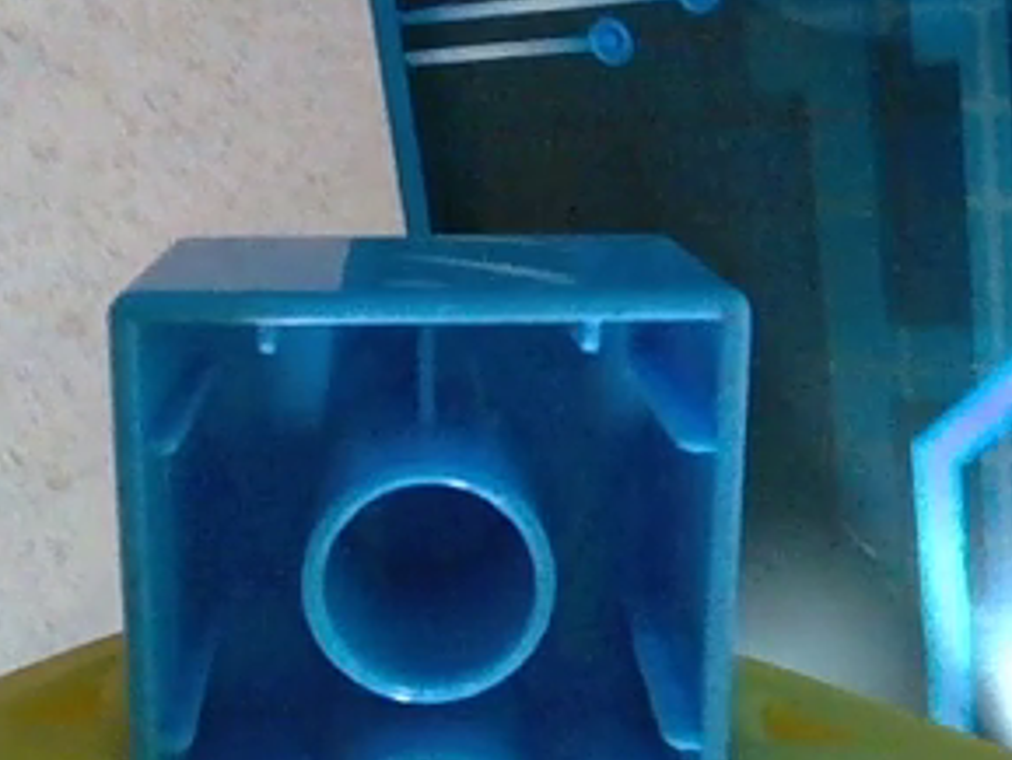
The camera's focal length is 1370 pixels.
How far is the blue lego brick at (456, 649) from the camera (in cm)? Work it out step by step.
Actual size ≈ 3.1 cm
Opposite edges: (131, 649), (730, 649)
Apparent size = 730 - 131 = 599 px
Depth = focal length * actual size / apparent size = 1370 * 3.1 / 599 = 7.1 cm
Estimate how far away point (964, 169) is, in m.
0.520
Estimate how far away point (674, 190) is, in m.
0.578
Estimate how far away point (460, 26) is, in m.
0.604
